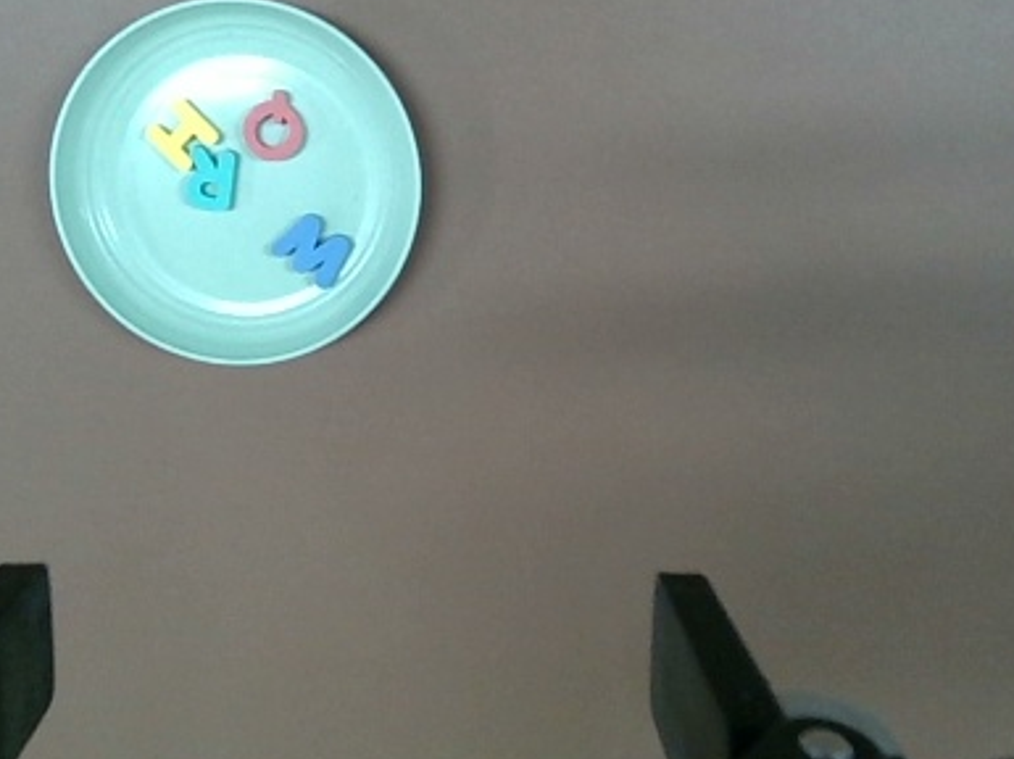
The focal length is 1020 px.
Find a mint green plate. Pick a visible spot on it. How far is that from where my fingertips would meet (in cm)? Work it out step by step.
Where the fingertips would meet: pixel (355, 624), depth ~ 16.4 cm
Mint green plate: pixel (190, 272), depth ~ 57.8 cm
Ahead = object depth - fingertip depth = 57.8 - 16.4 = 41.4 cm
Right of the fingertips ~ -11.9 cm
Down from the fingertips ~ -4.3 cm
Straight-line distance = sqrt(ahead**2 + right**2 + down**2) = sqrt(41.4**2 + (-11.9)**2 + (-4.3)**2) = 43.3 cm
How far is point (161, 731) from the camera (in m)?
0.639
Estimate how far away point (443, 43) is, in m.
0.564
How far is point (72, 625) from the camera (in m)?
0.625
